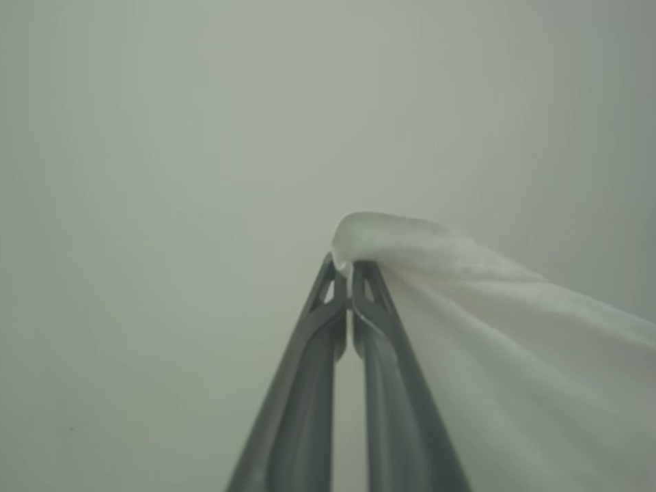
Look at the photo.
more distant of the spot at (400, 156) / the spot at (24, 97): the spot at (24, 97)
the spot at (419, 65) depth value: 31.0 centimetres
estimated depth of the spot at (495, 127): 26.4 centimetres
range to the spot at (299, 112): 29.4 centimetres
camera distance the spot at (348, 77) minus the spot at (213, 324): 6.4 centimetres
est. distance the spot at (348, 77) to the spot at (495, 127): 14.2 centimetres
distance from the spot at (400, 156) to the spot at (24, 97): 42.5 centimetres
